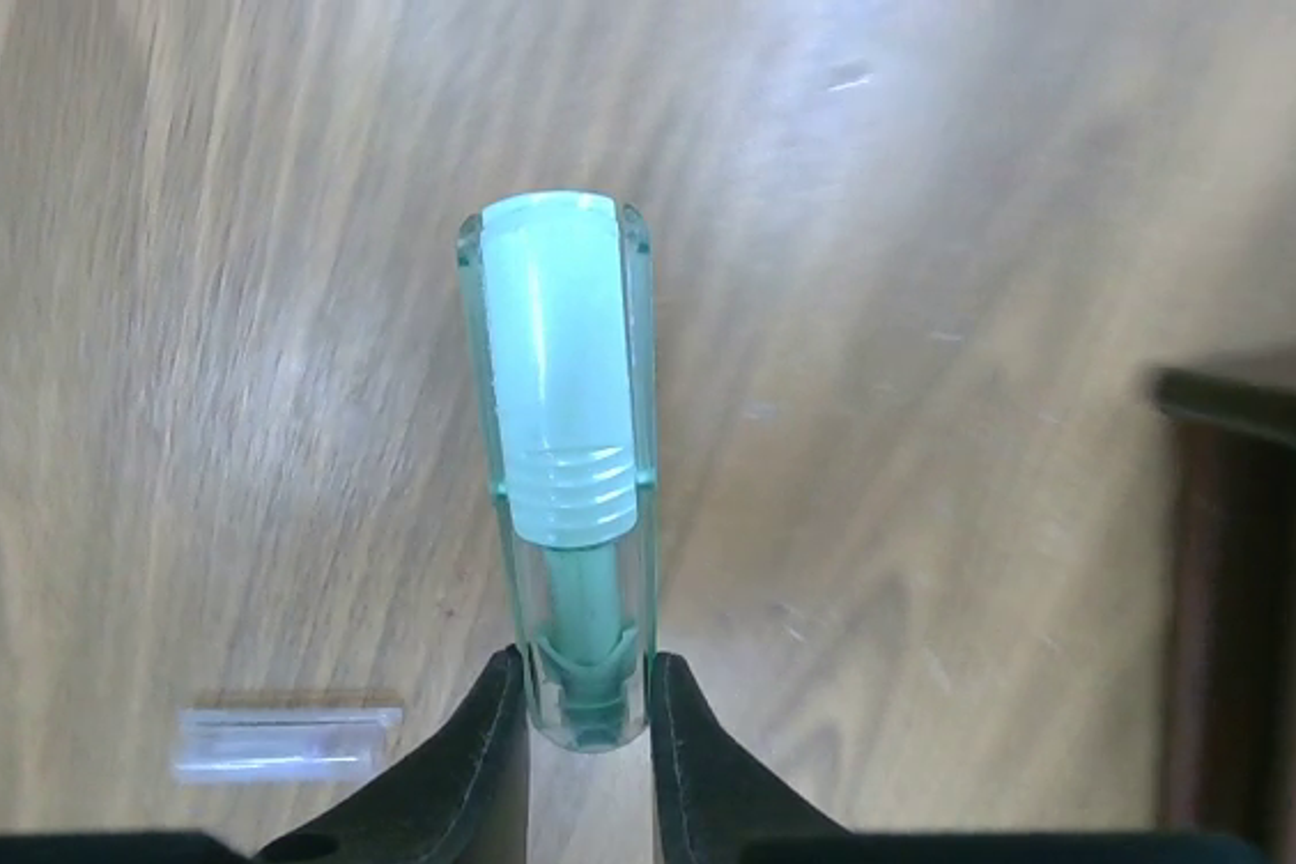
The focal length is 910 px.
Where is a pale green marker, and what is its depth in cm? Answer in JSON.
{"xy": [557, 263], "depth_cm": 11.4}
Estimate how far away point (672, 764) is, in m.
0.10
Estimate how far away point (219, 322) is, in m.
0.16
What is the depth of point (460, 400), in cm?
16.6
